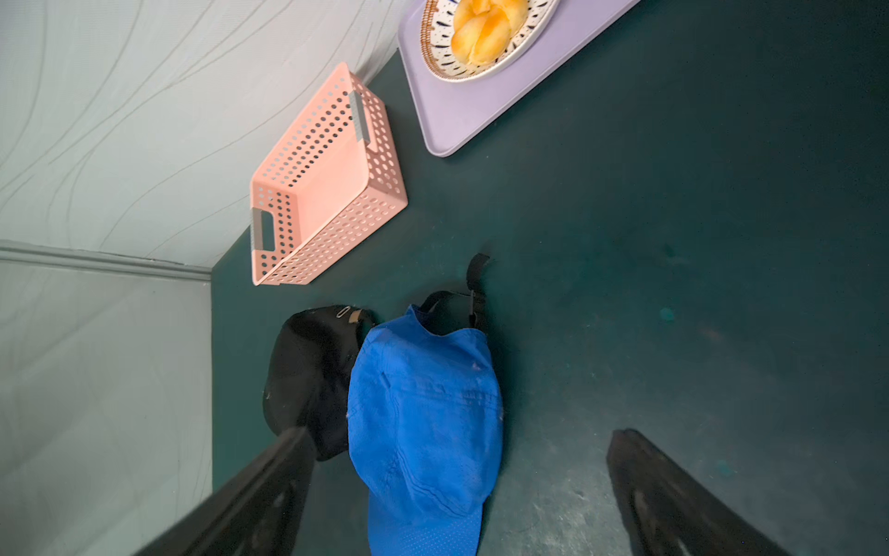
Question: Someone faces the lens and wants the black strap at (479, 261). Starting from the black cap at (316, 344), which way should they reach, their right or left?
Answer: Left.

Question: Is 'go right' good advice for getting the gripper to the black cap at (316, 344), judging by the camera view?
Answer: No.

